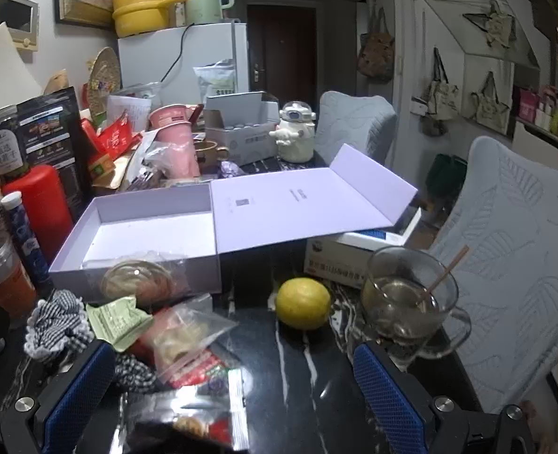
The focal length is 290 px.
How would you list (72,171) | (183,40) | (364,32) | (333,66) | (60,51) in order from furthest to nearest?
1. (333,66)
2. (364,32)
3. (183,40)
4. (60,51)
5. (72,171)

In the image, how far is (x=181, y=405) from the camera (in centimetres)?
17.1

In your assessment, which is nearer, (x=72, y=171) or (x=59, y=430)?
(x=59, y=430)

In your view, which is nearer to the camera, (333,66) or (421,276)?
(421,276)

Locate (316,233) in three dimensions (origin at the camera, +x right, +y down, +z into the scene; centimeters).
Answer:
(4.4, 0.8, 33.7)

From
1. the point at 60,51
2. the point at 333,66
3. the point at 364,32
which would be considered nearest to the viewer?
the point at 60,51

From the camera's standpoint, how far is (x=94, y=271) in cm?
28.6

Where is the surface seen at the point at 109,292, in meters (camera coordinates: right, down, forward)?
(-0.191, 0.072, 0.282)

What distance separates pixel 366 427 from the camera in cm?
20.5

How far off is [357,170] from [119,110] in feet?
1.85

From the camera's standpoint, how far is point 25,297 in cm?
25.9

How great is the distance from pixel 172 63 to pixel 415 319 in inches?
44.95

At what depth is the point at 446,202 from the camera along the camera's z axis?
188.7 cm

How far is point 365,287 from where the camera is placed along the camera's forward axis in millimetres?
228

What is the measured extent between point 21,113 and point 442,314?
2.077 feet

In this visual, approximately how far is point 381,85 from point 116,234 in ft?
7.59

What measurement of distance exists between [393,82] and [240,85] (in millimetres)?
1439

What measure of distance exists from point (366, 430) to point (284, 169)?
2.059 ft

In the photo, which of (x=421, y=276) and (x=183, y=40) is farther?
(x=183, y=40)

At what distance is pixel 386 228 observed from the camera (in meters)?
0.36

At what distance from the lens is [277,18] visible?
3121 millimetres

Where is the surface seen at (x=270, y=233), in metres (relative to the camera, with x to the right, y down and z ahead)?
(-0.010, 0.008, 0.342)

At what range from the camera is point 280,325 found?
30.8cm
